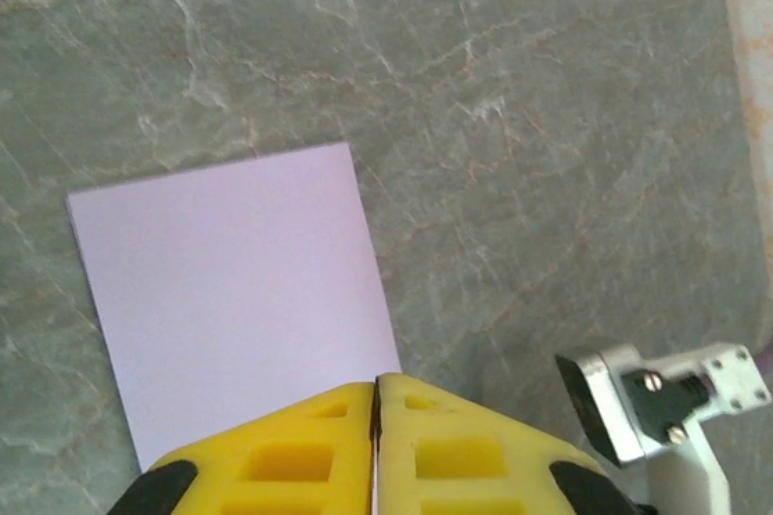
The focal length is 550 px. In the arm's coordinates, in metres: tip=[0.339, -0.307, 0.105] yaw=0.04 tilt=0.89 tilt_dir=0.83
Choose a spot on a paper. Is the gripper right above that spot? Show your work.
Paper: pixel (233, 274)
Spot straight below the gripper: (183, 352)
Gap right in the picture ~ 0.016 m
Gap up in the picture ~ 0.023 m
Picture right, in the arm's axes = (cos(yaw), sin(yaw)) = (cos(0.04), sin(0.04)) = (0.999, 0.040)
Picture up, in the arm's axes = (-sin(yaw), cos(yaw)) = (-0.040, 0.999)
Move = gap right * picture right + gap up * picture up = 0.016 * (0.999, 0.040) + 0.023 * (-0.040, 0.999) = (0.015, 0.024) m
Goal = tip + move = (0.339, -0.307) + (0.015, 0.024) = (0.354, -0.283) m
Distance to move = sqrt(0.015**2 + 0.024**2) = 0.028 m
Lined up (within 0.02 m)? 0.028 >= 0.02, so no
